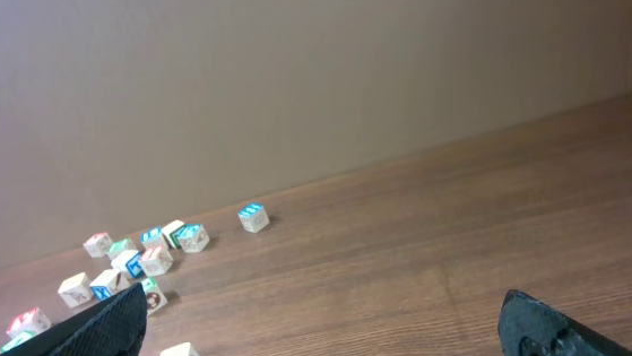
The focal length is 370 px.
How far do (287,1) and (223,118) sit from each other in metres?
0.20

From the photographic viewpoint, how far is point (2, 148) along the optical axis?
0.62 meters

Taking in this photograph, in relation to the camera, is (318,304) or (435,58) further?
(435,58)

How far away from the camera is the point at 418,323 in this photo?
0.31 meters

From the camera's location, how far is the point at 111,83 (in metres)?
0.57

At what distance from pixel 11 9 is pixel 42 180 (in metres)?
0.28

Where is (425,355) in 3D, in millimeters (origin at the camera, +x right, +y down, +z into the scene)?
(85, 137, 282)

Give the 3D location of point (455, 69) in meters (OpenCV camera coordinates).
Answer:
(0.217, -0.170, 0.565)

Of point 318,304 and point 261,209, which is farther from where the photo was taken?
point 261,209

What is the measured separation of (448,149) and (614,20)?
12.07 inches

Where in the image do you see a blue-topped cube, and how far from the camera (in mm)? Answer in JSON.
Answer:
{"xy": [252, 216], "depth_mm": 537}

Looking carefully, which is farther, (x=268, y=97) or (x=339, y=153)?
(x=339, y=153)

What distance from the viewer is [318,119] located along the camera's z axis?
0.60 meters

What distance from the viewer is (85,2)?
0.52m

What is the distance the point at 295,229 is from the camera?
1.692ft

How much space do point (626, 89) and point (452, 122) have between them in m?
0.28

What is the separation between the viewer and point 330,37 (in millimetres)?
543

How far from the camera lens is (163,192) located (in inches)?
25.95
